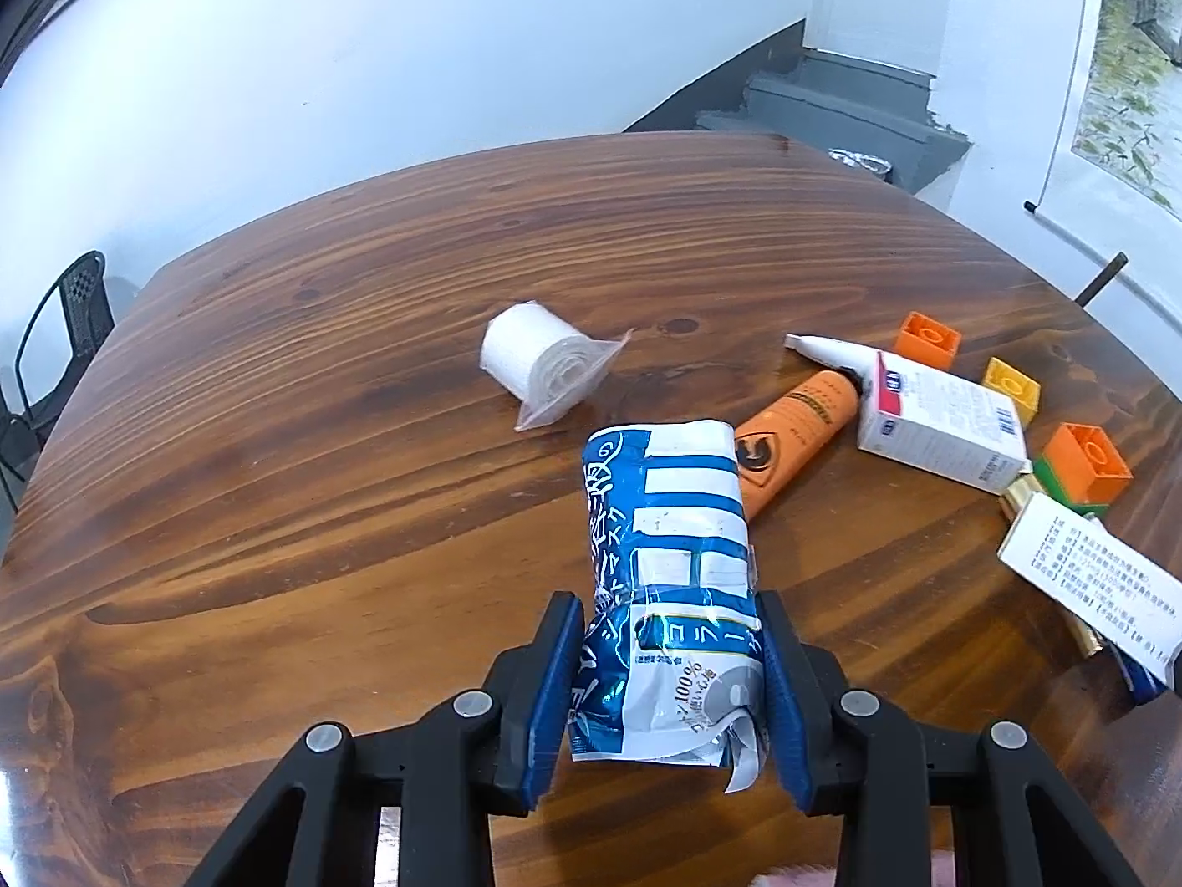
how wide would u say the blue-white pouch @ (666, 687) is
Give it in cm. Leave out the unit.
3.5

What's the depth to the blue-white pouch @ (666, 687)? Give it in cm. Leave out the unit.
9.4

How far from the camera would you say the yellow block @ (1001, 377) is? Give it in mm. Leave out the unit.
228

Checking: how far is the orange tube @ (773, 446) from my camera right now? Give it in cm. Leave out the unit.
18.6

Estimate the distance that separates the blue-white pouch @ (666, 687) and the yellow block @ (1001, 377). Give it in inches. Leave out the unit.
9.6

